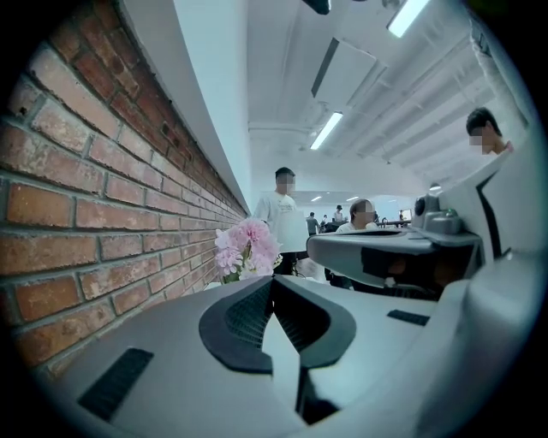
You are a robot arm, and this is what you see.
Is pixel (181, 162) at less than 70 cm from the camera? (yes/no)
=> yes
